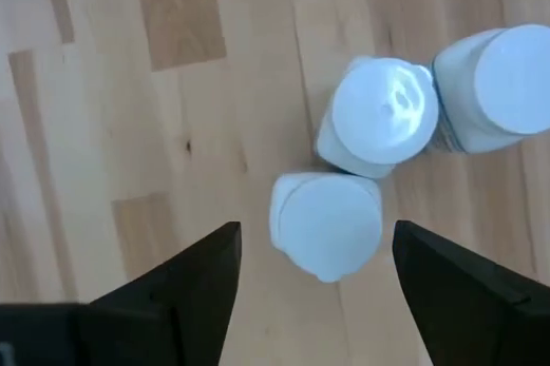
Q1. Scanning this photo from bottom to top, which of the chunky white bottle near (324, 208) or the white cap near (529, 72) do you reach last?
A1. the white cap

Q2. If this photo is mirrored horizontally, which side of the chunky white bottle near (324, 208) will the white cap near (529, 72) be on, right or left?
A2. left

